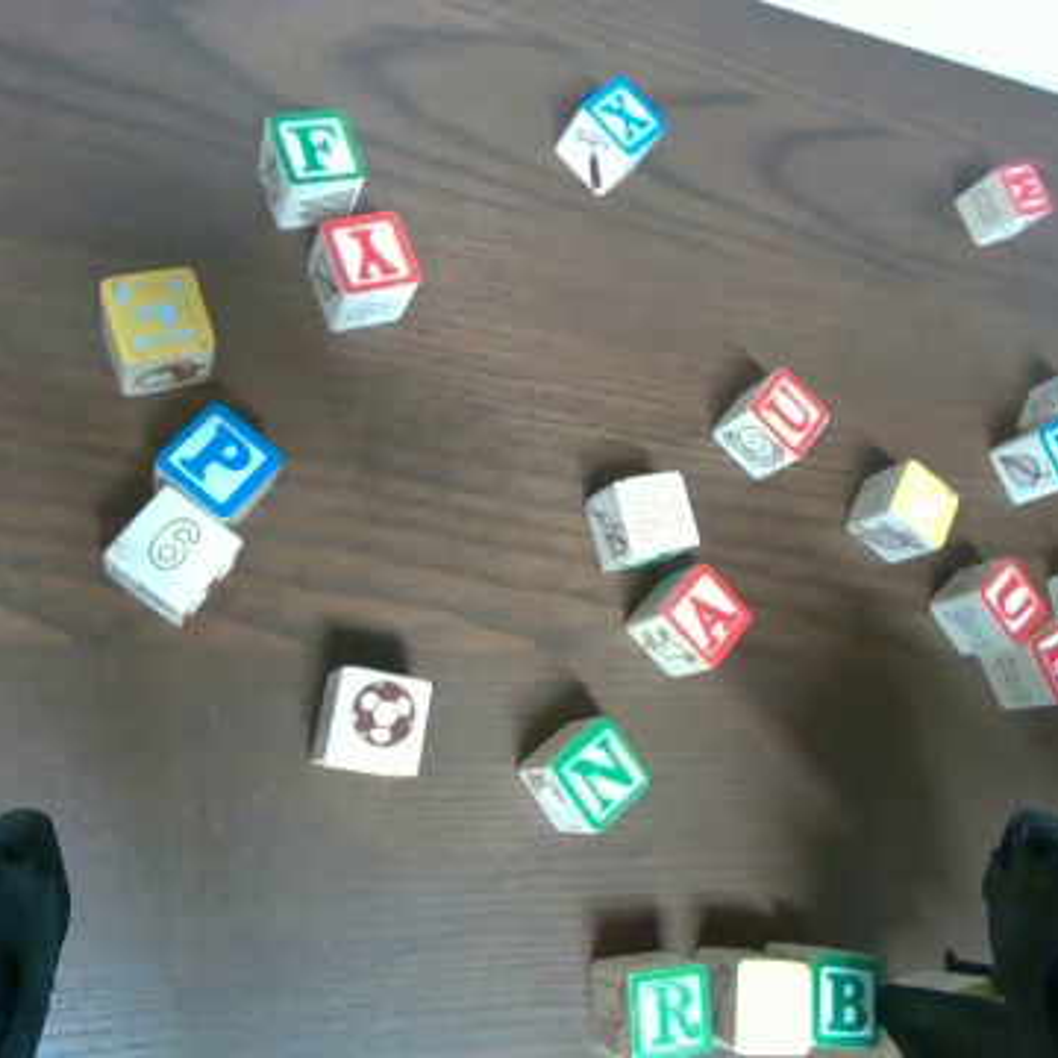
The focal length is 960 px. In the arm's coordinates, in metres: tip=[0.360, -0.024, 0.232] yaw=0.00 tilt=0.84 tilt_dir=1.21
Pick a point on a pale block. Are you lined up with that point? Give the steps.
Pale block: at (377, 703)
Where the gripper would land if lowered vertically: (238, 847)
Error right in the picture: about 0.036 m
Error up in the picture: about 0.045 m
Picture right, in the arm's axes = (cos(yaw), sin(yaw)) = (cos(0.00), sin(0.00)) = (1.000, 0.000)
Picture up, in the arm's axes = (-sin(yaw), cos(yaw)) = (0.000, 1.000)
Move = error right * picture right + error up * picture up = 0.036 * (1.000, 0.000) + 0.045 * (0.000, 1.000) = (0.036, 0.045) m
Target = tip + move = (0.360, -0.024) + (0.036, 0.045) = (0.396, 0.021) m
Distance to move = sqrt(0.036^2 + 0.045^2) = 0.058 m
Lined up (within 0.02 m)? 0.058 >= 0.02, so no
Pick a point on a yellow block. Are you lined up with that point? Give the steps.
Yellow block: at (154, 312)
Where the gripper would land if lowered vertically: (238, 847)
Error right in the picture: about -0.046 m
Error up in the picture: about 0.166 m
Picture right, in the arm's axes = (cos(yaw), sin(yaw)) = (cos(0.00), sin(0.00)) = (1.000, 0.000)
Picture up, in the arm's axes = (-sin(yaw), cos(yaw)) = (0.000, 1.000)
Move = error right * picture right + error up * picture up = -0.046 * (1.000, 0.000) + 0.166 * (0.000, 1.000) = (-0.046, 0.166) m
Target = tip + move = (0.360, -0.024) + (-0.046, 0.166) = (0.314, 0.142) m
Distance to move = sqrt((-0.046)^2 + 0.166^2) = 0.172 m
Lined up (within 0.02 m)? 0.172 >= 0.02, so no
